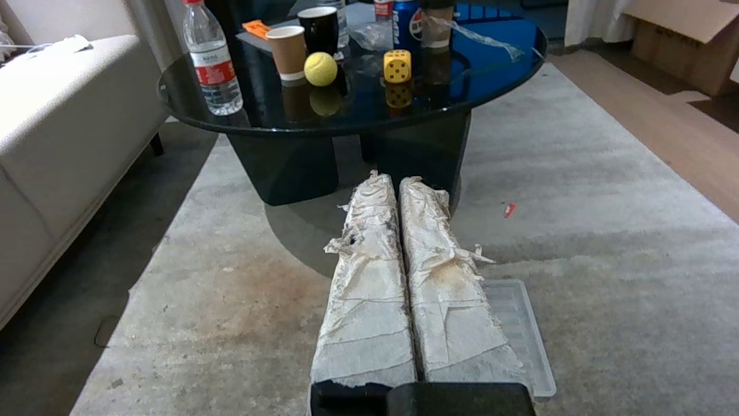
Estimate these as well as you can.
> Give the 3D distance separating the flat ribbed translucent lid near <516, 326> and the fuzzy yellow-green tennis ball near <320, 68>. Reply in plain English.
That's roughly 64.7 cm.
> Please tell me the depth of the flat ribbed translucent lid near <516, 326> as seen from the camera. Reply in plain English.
The depth is 83.2 cm.
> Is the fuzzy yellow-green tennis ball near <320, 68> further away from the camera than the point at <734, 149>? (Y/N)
N
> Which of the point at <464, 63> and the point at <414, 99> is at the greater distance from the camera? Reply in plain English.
the point at <464, 63>
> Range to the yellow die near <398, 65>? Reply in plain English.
The depth is 78.0 cm.
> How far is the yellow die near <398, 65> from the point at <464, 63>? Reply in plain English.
Somewhere around 16.2 cm.
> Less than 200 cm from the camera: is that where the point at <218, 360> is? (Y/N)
Y
